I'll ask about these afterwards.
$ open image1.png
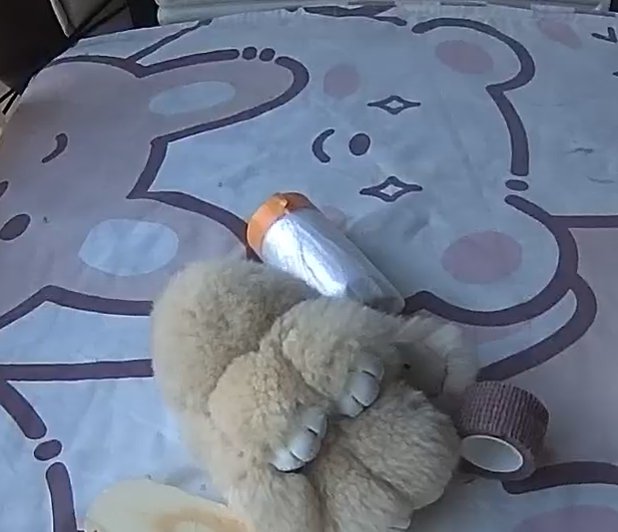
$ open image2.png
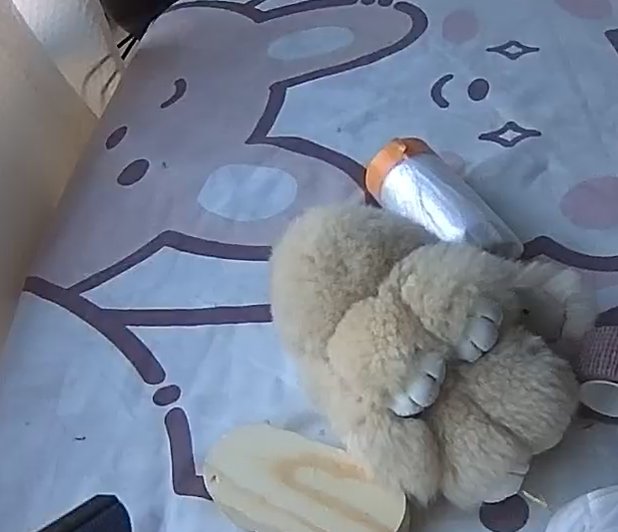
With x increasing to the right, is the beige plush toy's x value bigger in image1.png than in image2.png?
no
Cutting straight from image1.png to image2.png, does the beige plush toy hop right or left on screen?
right
